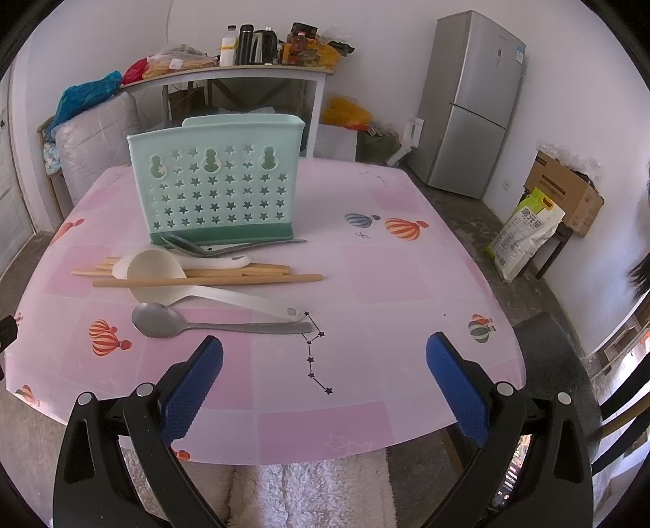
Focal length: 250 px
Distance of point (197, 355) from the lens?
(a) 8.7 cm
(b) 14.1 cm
(a) 8.7 cm
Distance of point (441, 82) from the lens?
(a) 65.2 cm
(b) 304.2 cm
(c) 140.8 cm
(c) 140.8 cm
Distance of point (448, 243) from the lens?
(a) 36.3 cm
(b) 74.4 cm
(a) 36.3 cm
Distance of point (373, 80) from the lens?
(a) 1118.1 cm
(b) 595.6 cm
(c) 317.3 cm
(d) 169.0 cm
(d) 169.0 cm
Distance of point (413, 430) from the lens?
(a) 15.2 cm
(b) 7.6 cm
(a) 15.2 cm
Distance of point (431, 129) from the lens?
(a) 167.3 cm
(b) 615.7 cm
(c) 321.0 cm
(a) 167.3 cm
